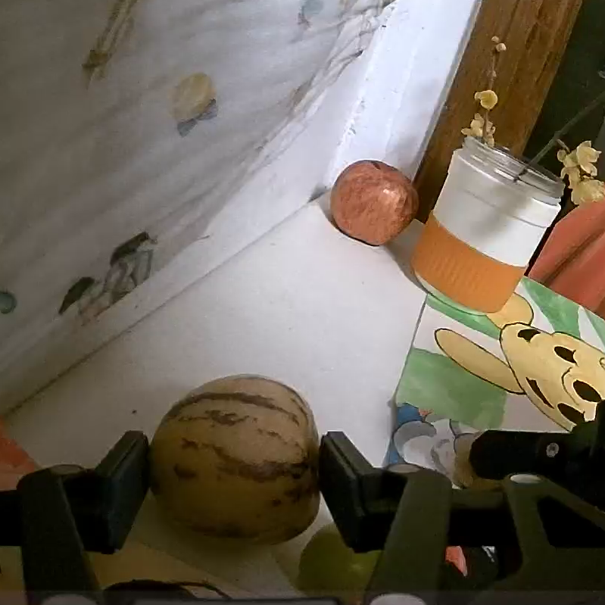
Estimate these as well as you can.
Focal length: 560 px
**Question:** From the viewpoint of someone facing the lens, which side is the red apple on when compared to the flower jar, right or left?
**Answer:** right

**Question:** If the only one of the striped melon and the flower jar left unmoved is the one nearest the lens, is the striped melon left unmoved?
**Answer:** yes

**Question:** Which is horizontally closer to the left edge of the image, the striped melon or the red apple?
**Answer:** the striped melon

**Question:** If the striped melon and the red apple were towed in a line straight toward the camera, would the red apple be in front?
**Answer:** no

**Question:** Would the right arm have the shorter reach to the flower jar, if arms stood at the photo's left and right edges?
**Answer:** yes

